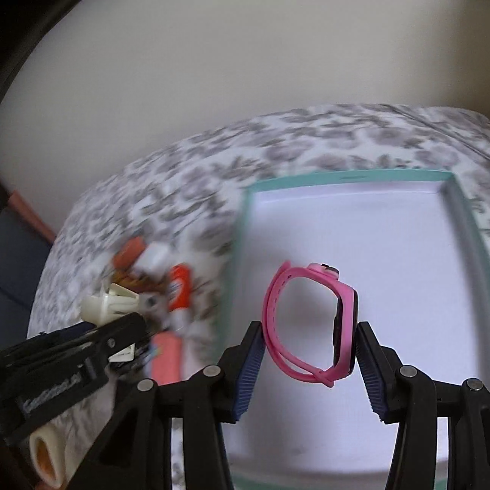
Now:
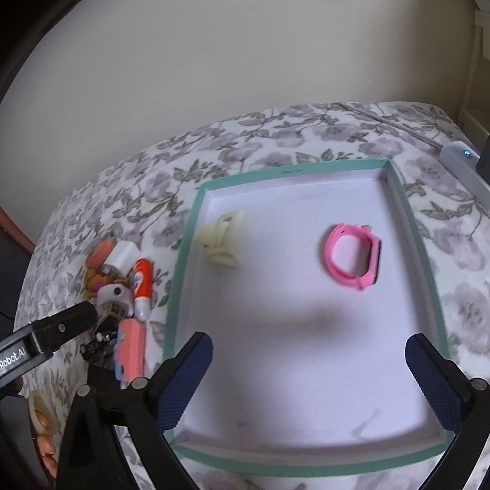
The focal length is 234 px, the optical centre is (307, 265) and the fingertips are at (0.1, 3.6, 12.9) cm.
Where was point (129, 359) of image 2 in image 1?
[163, 377]
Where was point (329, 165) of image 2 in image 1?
[391, 173]
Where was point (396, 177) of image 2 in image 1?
[461, 192]
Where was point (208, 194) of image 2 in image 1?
[257, 195]
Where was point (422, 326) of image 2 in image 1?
[482, 352]
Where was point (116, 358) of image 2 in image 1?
[147, 372]
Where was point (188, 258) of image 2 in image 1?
[239, 265]
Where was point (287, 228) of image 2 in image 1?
[349, 239]
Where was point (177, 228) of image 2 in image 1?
[219, 232]
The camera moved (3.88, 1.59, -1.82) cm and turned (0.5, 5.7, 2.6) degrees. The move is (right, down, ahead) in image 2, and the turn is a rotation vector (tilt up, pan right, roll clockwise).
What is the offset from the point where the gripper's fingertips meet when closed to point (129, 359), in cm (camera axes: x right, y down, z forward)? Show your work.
In image 1: (163, 377)
Lens distortion: noticeable, but triangulation still works here
With the camera's turn undone = (163, 377) rotated by (-0.5, -5.7, -2.6) degrees = (134, 395)
Disparity in y = 395 − 359 = 36 px
Pixels from centre = 395 − 265 = 130 px
Depth = (focal length × move down − pixels from centre × move ahead) / disparity = (234 × 1.59 − 130 × (-1.82)) / 36 = (372.06 − (-236.6)) / 36 = 608.66 / 36 = 16.9 cm
Right of the camera ≈ -17.8 cm
Down from the camera ≈ 9.3 cm
Offset = (right, down, depth) − fingertips = (-17.8, 9.3, 16.9) − (0.1, 3.6, 12.9) = (-17.9, 5.7, 4.0) cm
Between the fingers? no
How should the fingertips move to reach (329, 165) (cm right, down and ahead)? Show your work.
In image 1: (391, 173)
Lens distortion: too large to triangulate
Depth by eye ≈ 24.8 cm
Right of the camera ≈ 2.6 cm
Down from the camera ≈ -11.5 cm
Offset = (right, down, depth) − fingertips = (2.6, -11.5, 24.8) − (0.1, 3.6, 12.9) = (2.5, -15.1, 11.9) cm
Between the fingers? no
